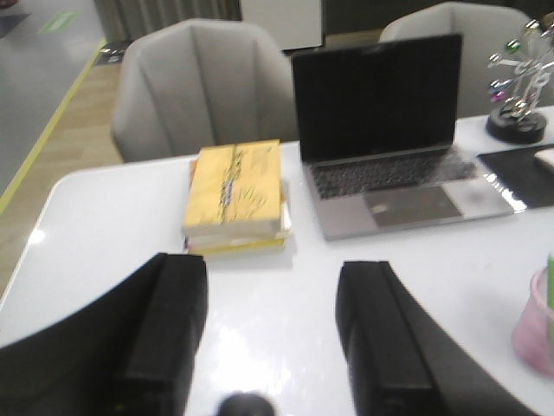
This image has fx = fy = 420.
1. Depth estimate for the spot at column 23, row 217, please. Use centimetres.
roughly 206.9 centimeters
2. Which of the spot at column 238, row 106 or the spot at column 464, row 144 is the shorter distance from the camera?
the spot at column 464, row 144
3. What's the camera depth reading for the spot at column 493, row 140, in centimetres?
roughly 83.9 centimeters
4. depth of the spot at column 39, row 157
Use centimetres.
roughly 251.8 centimeters
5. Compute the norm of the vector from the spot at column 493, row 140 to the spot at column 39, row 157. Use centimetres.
roughly 248.1 centimeters
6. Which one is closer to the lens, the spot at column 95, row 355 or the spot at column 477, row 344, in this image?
the spot at column 95, row 355
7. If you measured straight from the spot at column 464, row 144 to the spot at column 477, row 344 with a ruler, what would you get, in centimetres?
roughly 45.1 centimeters
